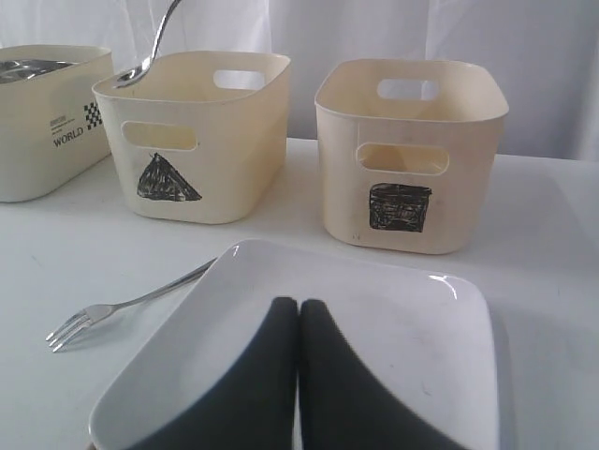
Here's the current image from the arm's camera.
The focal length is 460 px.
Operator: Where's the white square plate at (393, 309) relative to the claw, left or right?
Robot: Right
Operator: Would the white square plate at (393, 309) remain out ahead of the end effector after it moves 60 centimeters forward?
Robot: Nope
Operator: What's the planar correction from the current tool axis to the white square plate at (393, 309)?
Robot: 8.1 centimeters right, 13.9 centimeters down
